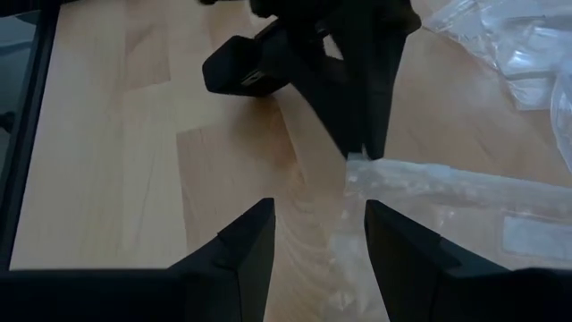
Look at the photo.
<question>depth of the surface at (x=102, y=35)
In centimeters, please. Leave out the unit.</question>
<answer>30.3</answer>
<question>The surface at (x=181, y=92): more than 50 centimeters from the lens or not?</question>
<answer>No</answer>
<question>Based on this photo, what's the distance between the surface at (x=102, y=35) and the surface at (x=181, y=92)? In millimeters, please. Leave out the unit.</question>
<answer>134</answer>
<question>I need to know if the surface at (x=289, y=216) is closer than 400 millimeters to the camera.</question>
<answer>Yes</answer>
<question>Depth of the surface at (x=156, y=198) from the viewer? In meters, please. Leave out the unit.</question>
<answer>0.208</answer>
